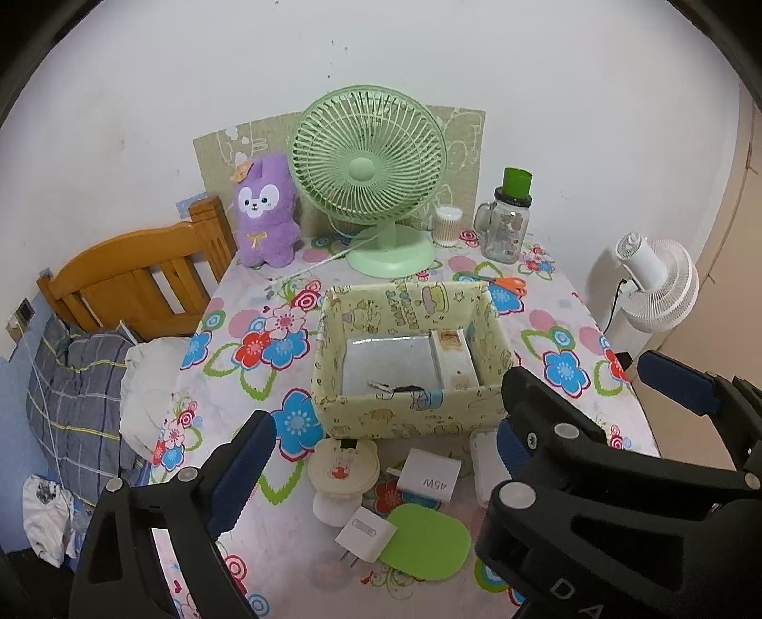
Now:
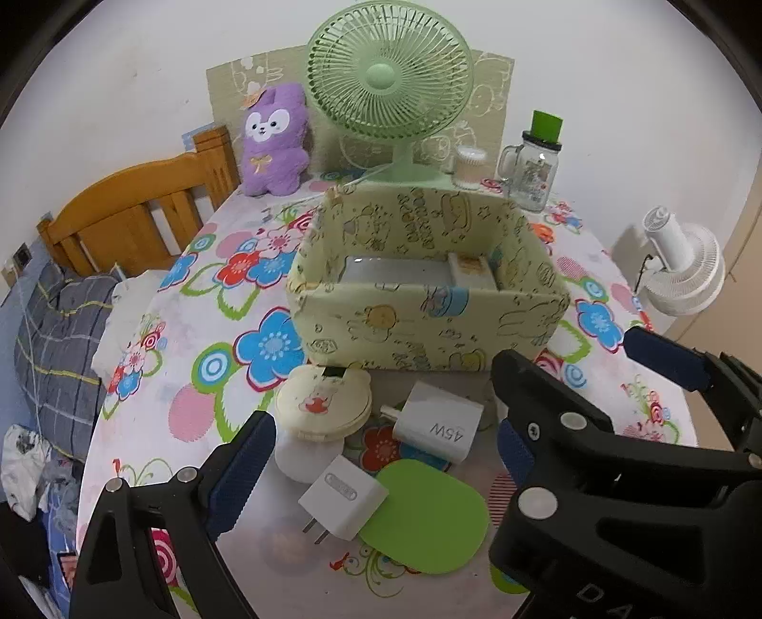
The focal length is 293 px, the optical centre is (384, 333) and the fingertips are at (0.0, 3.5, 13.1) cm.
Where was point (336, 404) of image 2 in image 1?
[354, 470]
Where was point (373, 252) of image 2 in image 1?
[368, 334]
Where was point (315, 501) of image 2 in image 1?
[347, 538]
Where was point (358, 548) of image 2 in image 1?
[380, 567]
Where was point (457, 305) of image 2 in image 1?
[435, 403]
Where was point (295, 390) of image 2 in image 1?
[322, 461]
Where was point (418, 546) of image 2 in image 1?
[421, 562]
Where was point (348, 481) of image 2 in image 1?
[369, 523]
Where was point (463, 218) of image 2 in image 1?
[441, 303]
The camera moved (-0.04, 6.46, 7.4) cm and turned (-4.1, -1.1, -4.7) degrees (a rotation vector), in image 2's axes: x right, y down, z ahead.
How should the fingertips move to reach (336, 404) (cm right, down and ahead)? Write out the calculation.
In image 1: (354, 470)
Lens distortion: too large to triangulate
Depth by eye ≈ 20.8 cm
Right of the camera ≈ -3.5 cm
Down from the camera ≈ 5.2 cm
From the fingertips = (right, down, depth) − fingertips = (-3.5, 5.2, 20.8) − (0.0, 3.5, 13.1) = (-3.5, 1.7, 7.7) cm
Between the fingers? no
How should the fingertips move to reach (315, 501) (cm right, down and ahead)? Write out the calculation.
In image 1: (347, 538)
Lens distortion: too large to triangulate
Depth by eye ≈ 16.4 cm
Right of the camera ≈ -4.5 cm
Down from the camera ≈ 10.9 cm
From the fingertips = (right, down, depth) − fingertips = (-4.5, 10.9, 16.4) − (0.0, 3.5, 13.1) = (-4.5, 7.4, 3.3) cm
Between the fingers? no
